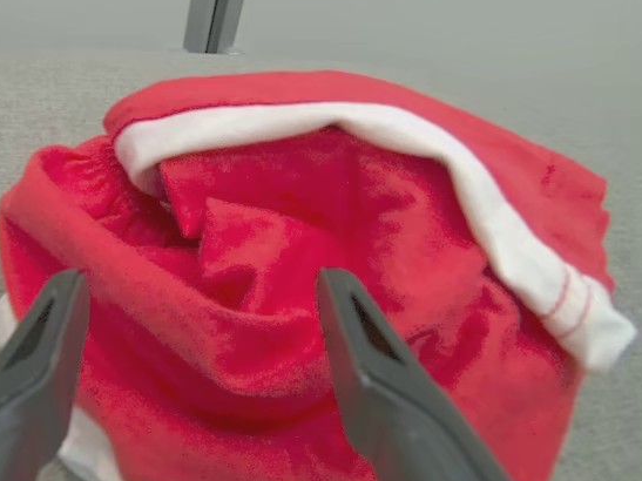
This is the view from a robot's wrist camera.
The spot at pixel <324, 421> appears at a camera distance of 126 millimeters.
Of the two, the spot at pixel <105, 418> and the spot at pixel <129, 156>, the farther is the spot at pixel <129, 156>.
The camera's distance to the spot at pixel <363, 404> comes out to 82 millimeters.
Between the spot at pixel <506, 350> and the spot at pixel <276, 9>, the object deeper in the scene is the spot at pixel <276, 9>.
